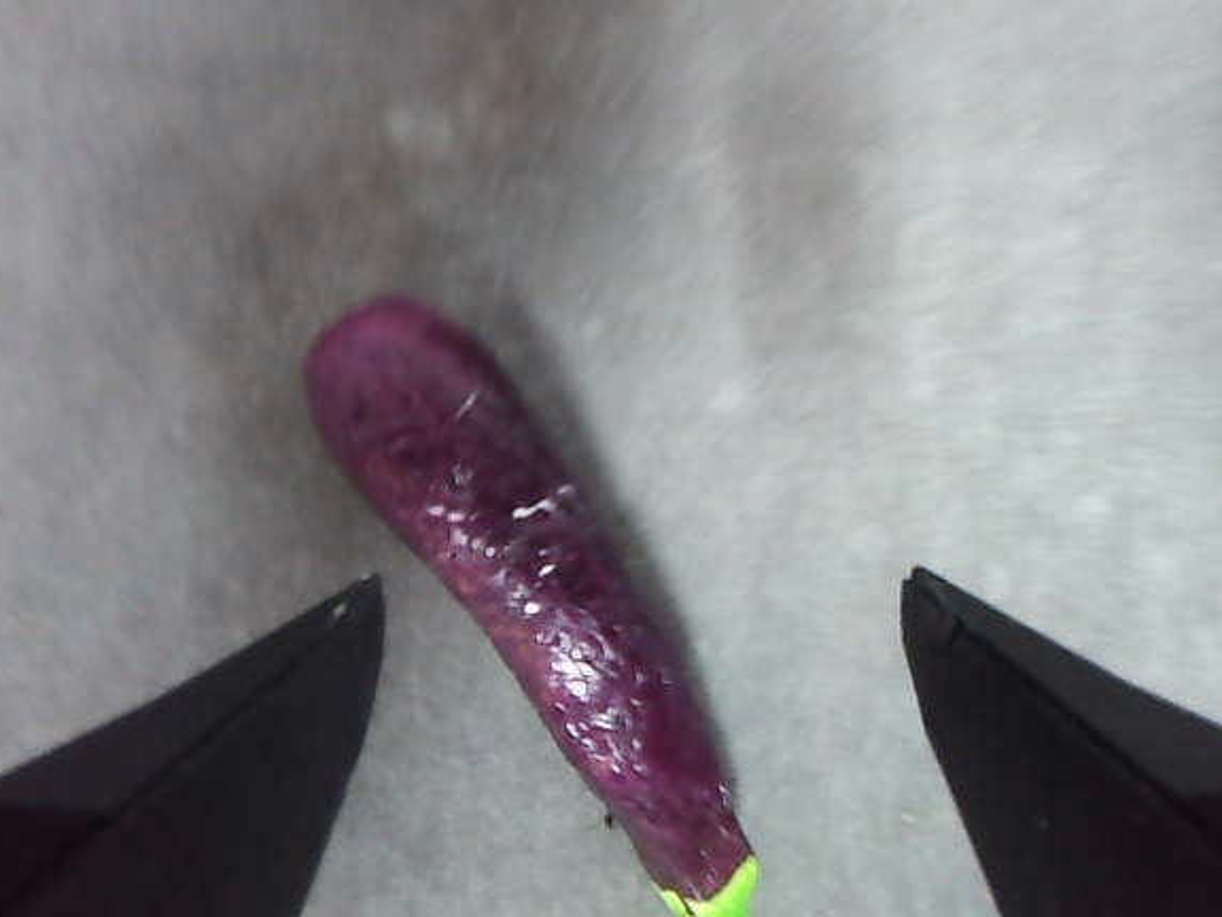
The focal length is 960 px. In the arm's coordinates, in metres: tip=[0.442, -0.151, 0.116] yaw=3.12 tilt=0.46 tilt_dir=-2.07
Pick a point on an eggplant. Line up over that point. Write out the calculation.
Eggplant: at (516, 567)
Spot straight below the gripper: (578, 559)
Offset right in the image ≈ -0.013 m
Offset up in the image ≈ -0.001 m
Image right, in the arm's axes = (cos(yaw), sin(yaw)) = (cos(3.12), sin(3.12)) = (-1.000, 0.022)
Image up, in the arm's axes = (-sin(yaw), cos(yaw)) = (-0.022, -1.000)
Move = offset right × image right + offset up × image up = -0.013 × (-1.000, 0.022) + (-0.001) × (-0.022, -1.000) = (0.013, 0.001) m
New position = tip + move = (0.442, -0.151) + (0.013, 0.001) = (0.455, -0.150) m
Length of the move = √(0.013² + 0.001²) = 0.013 m
Lined up before the move (within 0.02 m)? 0.013 < 0.02, so yes
